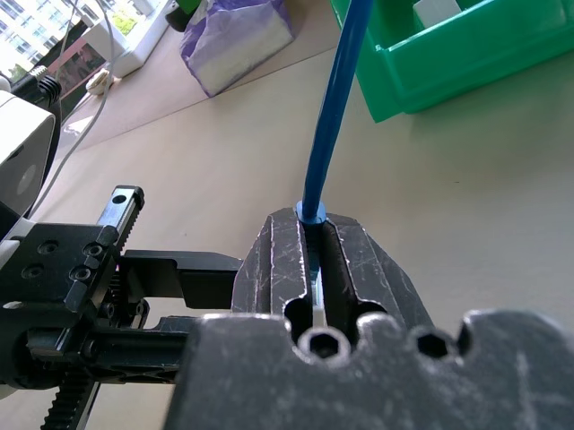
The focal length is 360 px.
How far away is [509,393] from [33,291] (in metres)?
0.112

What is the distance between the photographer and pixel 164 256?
0.441 ft

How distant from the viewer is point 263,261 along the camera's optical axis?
7.1 cm

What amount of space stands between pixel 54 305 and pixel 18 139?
0.153 feet

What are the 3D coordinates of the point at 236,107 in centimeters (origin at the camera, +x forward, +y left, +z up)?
(31.4, 4.1, 9.7)

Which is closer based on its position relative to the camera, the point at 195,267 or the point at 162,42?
the point at 195,267

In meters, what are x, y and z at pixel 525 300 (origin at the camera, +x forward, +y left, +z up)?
(0.117, -0.082, -0.028)

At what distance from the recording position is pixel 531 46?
0.472 feet

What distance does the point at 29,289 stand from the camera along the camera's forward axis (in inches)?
3.85

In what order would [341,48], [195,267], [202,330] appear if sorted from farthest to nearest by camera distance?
[195,267] > [341,48] > [202,330]

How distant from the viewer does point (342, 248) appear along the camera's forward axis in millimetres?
75

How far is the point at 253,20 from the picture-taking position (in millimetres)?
294

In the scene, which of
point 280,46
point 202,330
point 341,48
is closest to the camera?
point 202,330

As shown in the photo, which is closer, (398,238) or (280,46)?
(398,238)

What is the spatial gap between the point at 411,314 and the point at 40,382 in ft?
0.344

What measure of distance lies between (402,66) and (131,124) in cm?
40.2

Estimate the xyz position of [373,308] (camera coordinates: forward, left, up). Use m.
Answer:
(0.062, -0.016, -0.016)

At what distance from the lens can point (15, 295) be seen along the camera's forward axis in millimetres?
97

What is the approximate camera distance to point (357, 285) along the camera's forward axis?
6.5 centimetres

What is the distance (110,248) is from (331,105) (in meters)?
0.089

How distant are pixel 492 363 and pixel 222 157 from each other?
10.05 inches

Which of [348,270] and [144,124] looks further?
[144,124]

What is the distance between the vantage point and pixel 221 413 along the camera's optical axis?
36 millimetres
